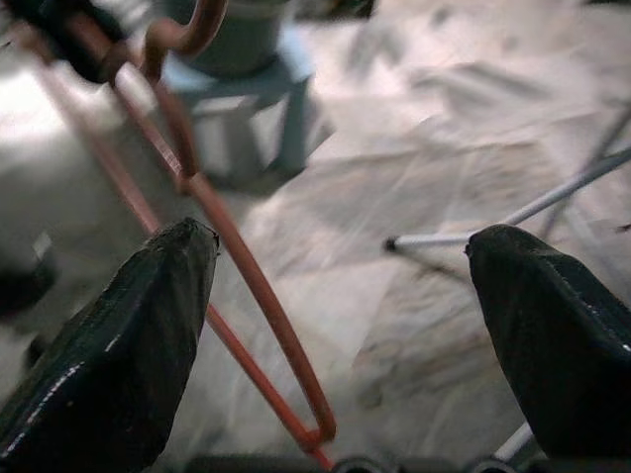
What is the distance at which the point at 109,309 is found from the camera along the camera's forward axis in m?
0.063

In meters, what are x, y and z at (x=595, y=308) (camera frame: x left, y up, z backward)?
(-0.044, -0.011, -0.062)

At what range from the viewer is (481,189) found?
42.93 inches

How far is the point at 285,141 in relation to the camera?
94.1 centimetres

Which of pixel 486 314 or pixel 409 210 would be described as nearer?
pixel 486 314

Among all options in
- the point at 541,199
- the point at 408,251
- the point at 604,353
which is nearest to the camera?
the point at 604,353

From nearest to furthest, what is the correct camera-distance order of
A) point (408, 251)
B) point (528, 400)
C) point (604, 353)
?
1. point (604, 353)
2. point (528, 400)
3. point (408, 251)

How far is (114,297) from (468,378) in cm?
91.5

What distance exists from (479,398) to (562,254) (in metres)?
0.887

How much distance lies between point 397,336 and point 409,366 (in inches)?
2.55

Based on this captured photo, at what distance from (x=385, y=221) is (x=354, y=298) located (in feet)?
0.731

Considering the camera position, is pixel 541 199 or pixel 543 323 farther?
pixel 541 199

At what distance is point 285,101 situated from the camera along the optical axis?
33.92 inches

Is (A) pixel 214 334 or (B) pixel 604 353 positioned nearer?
(B) pixel 604 353

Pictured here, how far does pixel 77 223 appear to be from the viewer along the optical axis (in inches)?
33.97

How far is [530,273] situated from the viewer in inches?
2.93

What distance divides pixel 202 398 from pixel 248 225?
379mm

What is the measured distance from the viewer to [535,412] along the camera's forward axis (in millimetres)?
75

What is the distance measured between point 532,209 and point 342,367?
0.500 m

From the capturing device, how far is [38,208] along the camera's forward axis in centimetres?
86.6

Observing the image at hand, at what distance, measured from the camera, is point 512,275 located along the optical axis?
0.080m

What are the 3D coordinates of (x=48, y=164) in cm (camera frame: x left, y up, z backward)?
(61.7, 16.6, -92.0)

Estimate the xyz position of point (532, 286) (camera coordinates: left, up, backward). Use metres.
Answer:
(-0.040, -0.009, -0.074)
